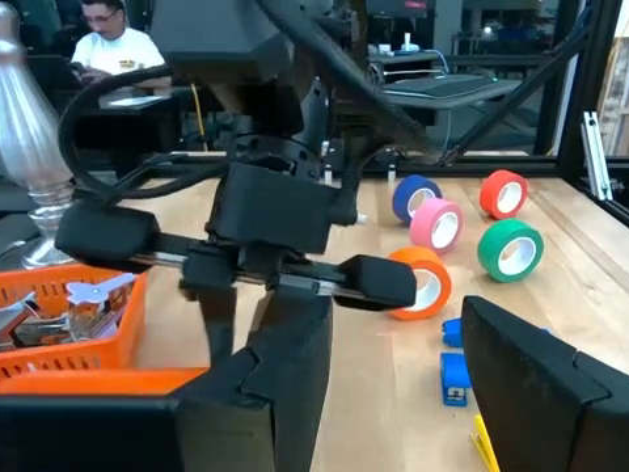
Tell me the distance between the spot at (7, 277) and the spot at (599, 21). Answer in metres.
approximately 0.783m
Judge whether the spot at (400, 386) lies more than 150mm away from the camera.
yes
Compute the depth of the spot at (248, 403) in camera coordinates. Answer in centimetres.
approximately 5.9cm
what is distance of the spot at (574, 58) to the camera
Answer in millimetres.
approximately 654mm
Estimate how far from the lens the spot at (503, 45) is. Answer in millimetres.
approximately 2889mm
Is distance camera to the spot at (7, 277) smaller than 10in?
no
